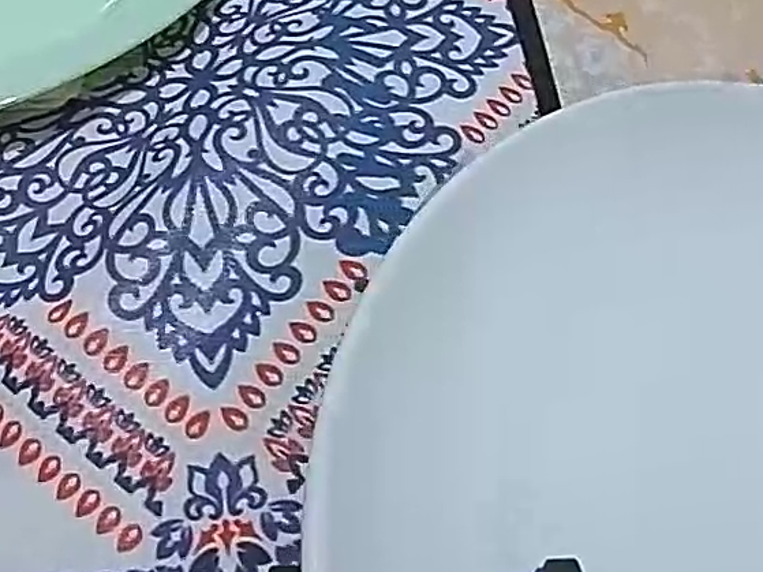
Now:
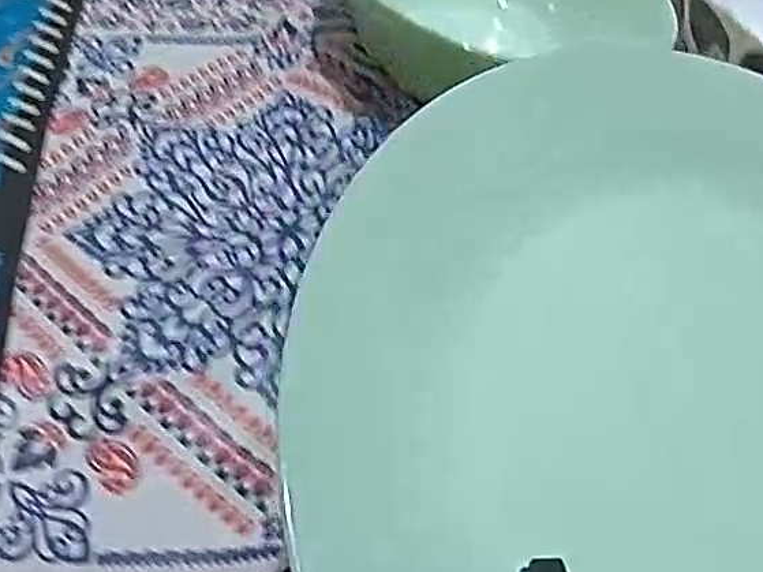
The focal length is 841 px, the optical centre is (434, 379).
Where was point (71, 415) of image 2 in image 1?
out of view
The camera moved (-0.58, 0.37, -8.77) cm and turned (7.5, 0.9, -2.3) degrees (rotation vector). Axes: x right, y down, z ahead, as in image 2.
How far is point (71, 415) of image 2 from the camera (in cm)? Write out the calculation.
Match in image 1: out of view, so can't triangulate
Depth ≈ 22.6 cm
